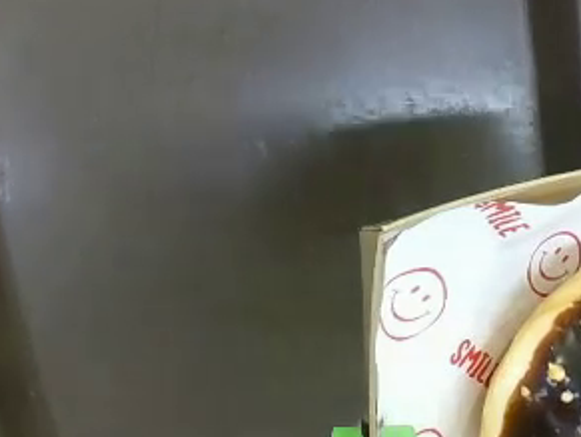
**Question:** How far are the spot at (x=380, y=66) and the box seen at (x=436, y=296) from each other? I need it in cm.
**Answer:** 17 centimeters

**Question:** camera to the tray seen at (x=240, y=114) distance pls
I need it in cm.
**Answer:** 30 centimeters

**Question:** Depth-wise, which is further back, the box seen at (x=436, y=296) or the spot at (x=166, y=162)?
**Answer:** the spot at (x=166, y=162)

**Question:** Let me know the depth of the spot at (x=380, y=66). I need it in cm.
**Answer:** 30 centimeters

